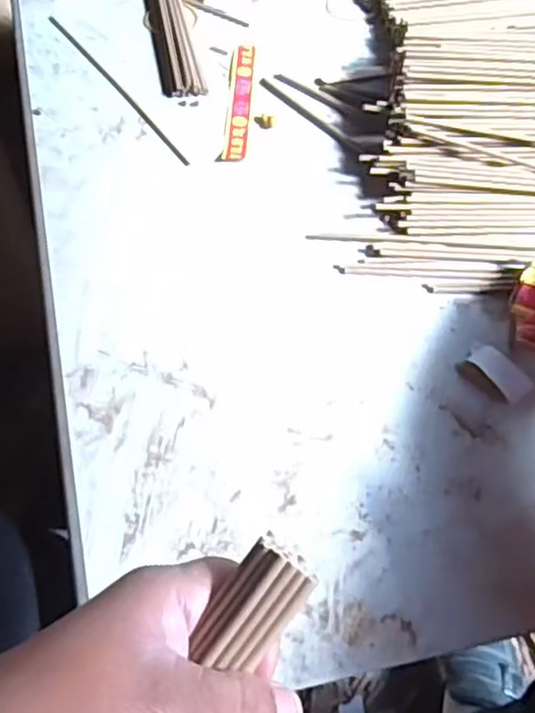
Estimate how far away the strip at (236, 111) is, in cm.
53.0
